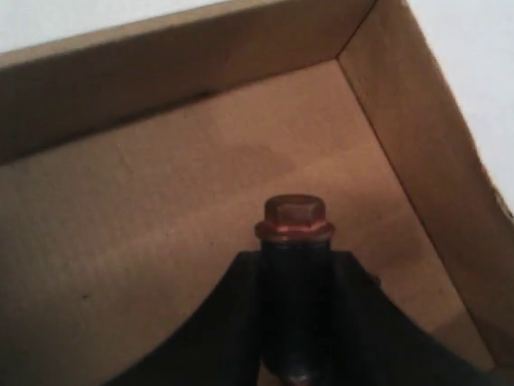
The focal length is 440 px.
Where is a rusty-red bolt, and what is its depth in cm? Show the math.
Location: (294, 216)
Edge pixels: (294, 194), (294, 242)
Apparent size = 242 - 194 = 48 px
Physical size ≈ 1.2 cm
Depth = focal length · physical size / apparent size = 440 · 1.2 / 48 = 11.0 cm
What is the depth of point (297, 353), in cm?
10.4
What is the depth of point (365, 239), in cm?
15.9
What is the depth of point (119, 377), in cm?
6.5
